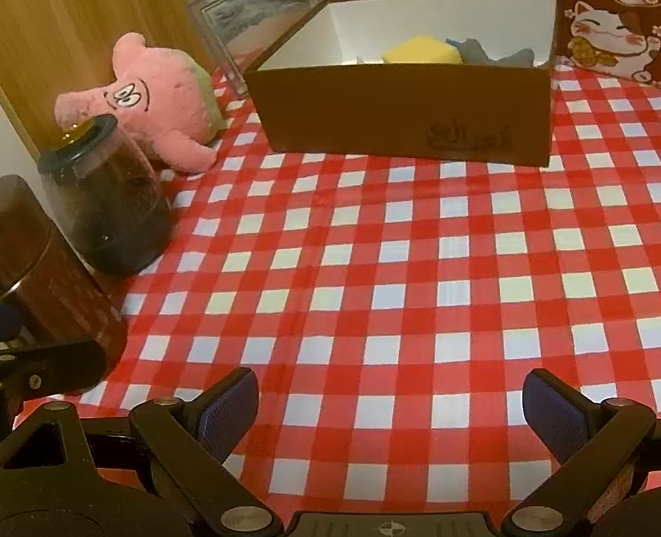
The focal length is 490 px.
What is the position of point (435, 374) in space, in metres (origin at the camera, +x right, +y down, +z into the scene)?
(0.077, 0.079, 0.358)

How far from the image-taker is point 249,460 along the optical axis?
0.35 metres

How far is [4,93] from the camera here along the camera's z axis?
0.45 m

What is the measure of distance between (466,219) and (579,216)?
0.11 metres

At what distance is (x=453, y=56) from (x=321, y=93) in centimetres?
16.1

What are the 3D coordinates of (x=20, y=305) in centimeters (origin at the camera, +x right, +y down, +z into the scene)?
(-26.0, 3.1, 35.6)

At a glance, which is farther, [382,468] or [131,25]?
[131,25]

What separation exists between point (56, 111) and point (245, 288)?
31.9cm

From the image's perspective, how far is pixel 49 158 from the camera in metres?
0.46

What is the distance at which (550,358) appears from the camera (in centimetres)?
33.7

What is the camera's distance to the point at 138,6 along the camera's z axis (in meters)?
0.66

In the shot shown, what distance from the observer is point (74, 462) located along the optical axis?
67 mm

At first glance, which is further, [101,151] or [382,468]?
[101,151]

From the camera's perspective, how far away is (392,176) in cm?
53.0

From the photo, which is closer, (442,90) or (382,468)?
(382,468)

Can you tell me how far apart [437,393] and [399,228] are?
0.18 meters

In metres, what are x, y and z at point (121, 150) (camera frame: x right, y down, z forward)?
(-0.221, -0.120, 0.476)

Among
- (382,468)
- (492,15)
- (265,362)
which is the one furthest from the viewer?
(492,15)

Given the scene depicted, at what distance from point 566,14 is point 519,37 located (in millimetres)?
77

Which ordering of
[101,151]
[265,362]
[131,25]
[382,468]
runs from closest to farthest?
[382,468] < [265,362] < [101,151] < [131,25]

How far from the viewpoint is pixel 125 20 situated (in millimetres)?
638

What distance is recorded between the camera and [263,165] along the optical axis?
608 mm

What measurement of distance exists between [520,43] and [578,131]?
0.19 meters
